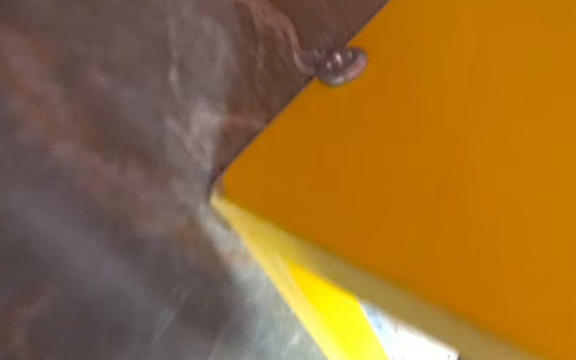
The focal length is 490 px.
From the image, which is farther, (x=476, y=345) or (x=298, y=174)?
(x=298, y=174)

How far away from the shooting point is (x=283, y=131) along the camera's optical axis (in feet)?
0.327

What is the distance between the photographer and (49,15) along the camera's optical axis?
76mm

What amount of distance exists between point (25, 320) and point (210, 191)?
0.035m

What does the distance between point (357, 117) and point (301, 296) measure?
4.2cm

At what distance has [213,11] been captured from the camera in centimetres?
9.1

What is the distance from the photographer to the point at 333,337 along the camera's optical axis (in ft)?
0.414

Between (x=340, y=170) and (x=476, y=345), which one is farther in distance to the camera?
(x=340, y=170)

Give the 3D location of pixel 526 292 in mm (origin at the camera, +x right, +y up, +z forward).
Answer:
(29, -13, 55)

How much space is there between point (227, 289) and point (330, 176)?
0.036 meters

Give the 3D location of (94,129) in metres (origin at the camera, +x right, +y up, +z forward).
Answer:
(-0.028, 0.006, 0.083)

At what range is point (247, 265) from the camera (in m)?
0.108

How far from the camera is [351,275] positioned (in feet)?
0.239

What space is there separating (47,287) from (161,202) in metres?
0.021

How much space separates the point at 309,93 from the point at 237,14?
0.019 metres

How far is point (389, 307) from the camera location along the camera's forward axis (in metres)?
0.070

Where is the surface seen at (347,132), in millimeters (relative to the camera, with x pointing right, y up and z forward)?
(11, 7, 91)

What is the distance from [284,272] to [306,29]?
0.151ft

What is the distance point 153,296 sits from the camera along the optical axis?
3.76 inches

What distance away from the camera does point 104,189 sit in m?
0.086
